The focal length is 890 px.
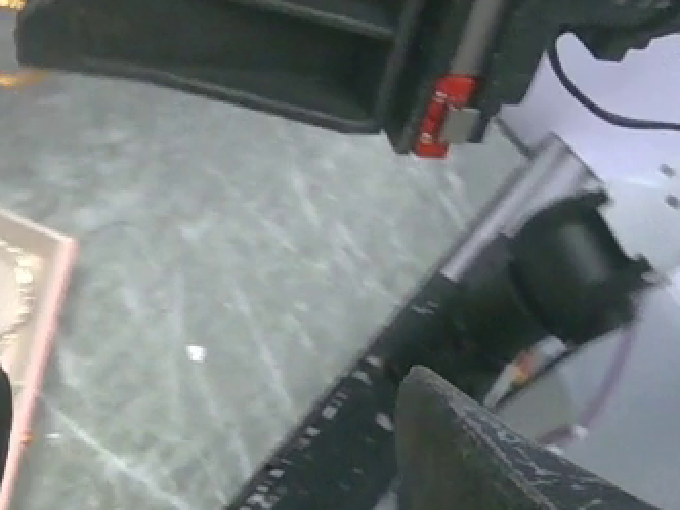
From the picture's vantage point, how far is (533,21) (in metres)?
0.174

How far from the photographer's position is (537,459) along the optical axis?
10.3 centimetres

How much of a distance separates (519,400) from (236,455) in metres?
0.241

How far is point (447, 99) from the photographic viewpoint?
0.607 feet

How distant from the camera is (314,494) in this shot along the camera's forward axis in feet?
1.661

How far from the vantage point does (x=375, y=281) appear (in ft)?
2.053

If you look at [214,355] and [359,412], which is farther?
[359,412]

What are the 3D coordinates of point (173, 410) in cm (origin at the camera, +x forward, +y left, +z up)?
(47.8, 9.3, -8.6)

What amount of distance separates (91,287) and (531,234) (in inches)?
10.87

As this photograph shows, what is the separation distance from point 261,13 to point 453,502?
115mm

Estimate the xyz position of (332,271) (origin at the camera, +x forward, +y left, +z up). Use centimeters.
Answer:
(60.7, 0.7, -1.2)

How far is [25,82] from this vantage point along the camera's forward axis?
519 millimetres

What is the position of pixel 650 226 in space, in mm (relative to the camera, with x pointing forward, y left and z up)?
(551, -182, 17)

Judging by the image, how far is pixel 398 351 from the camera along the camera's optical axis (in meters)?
0.602

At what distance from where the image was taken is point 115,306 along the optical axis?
49.0cm

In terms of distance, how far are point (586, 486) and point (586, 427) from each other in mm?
613

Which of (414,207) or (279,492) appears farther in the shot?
(414,207)

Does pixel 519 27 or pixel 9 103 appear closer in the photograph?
pixel 519 27

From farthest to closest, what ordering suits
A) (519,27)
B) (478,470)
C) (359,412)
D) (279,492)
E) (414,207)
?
(414,207)
(359,412)
(279,492)
(519,27)
(478,470)

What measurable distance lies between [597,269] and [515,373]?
0.131m

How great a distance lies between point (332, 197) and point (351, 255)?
0.154 feet

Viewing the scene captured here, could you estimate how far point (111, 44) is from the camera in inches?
7.26

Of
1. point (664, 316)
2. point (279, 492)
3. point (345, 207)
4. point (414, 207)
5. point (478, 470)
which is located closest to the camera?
point (478, 470)
